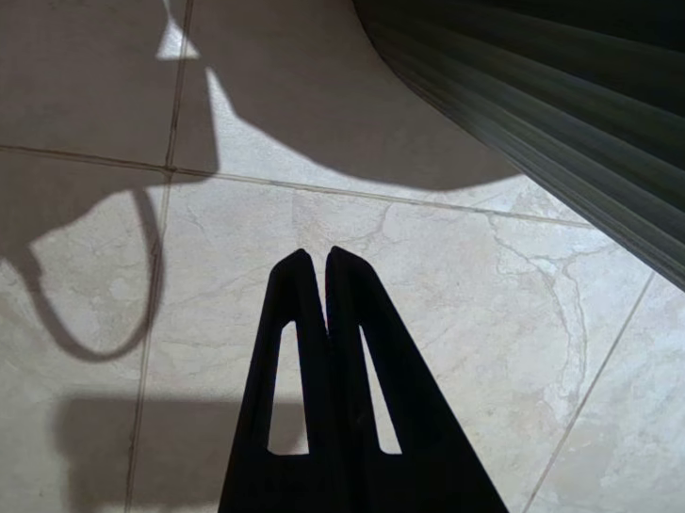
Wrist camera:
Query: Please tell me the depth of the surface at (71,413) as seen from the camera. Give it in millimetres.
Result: 333 millimetres
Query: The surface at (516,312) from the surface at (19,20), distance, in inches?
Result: 12.4 inches
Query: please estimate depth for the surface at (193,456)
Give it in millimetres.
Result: 373 millimetres
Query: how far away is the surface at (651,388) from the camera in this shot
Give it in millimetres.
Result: 466 millimetres
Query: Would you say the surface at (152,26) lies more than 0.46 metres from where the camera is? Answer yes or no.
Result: No
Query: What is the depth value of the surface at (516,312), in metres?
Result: 0.396 metres
